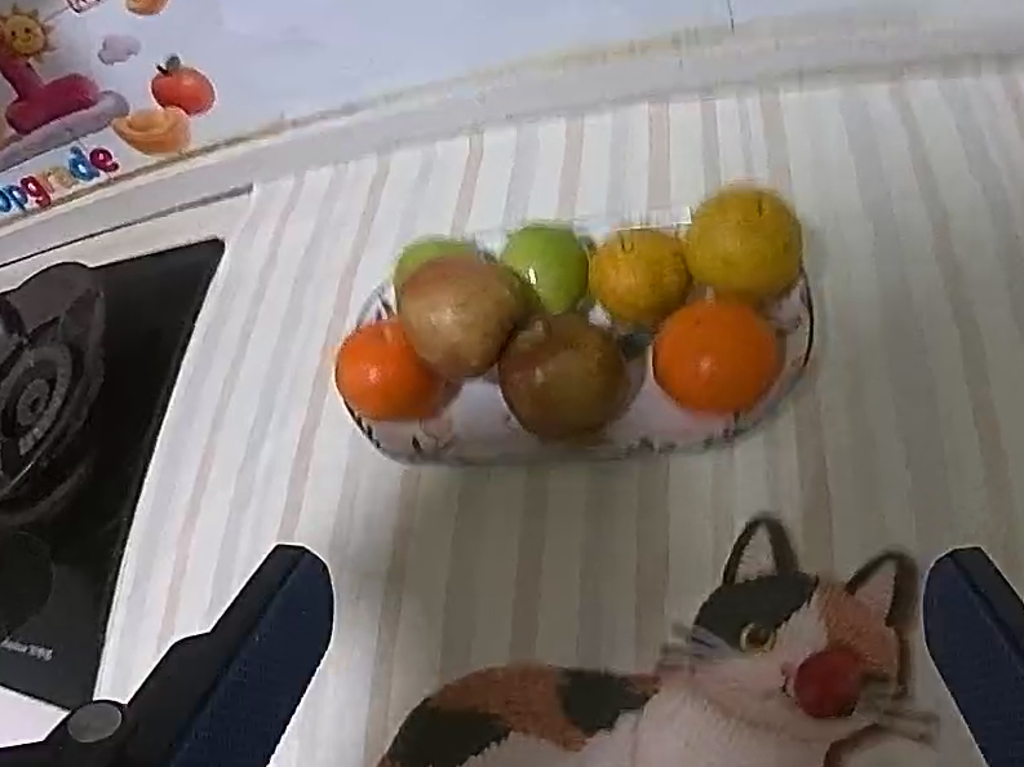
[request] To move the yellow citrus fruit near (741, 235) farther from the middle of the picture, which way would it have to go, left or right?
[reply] right
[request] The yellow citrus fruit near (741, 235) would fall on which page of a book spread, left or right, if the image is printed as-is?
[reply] right
